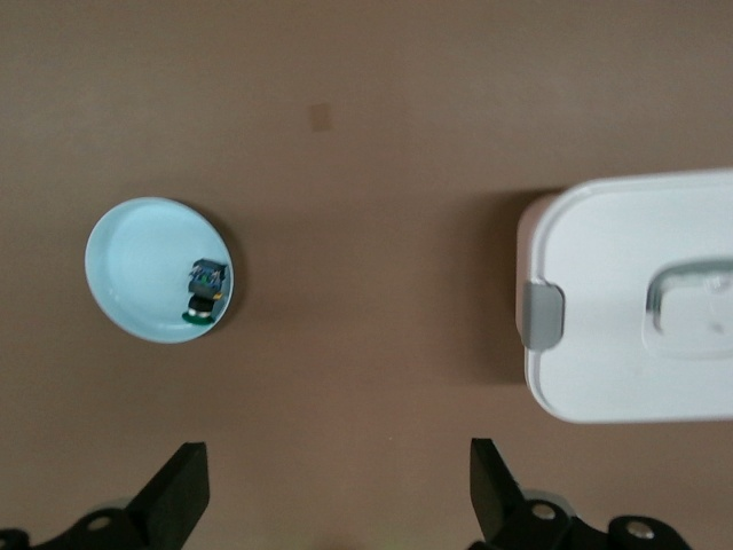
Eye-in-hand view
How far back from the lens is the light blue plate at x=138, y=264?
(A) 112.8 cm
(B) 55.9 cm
(B) 55.9 cm
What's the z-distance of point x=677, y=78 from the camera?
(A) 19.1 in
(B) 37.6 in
(A) 19.1 in
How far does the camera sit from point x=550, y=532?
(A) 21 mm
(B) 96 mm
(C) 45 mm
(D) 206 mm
(B) 96 mm
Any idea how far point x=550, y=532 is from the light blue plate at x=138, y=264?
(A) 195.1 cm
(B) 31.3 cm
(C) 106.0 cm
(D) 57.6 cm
(D) 57.6 cm
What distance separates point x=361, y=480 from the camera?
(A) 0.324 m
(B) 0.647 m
(B) 0.647 m
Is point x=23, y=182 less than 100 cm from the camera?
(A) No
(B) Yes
(B) Yes
